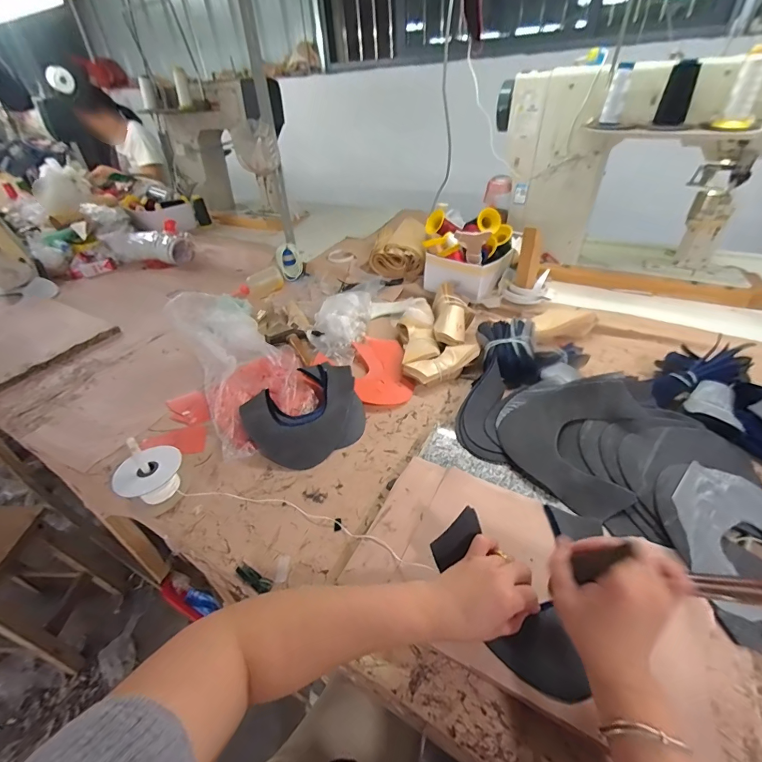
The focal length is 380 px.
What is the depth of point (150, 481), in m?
0.544
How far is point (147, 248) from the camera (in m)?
1.252
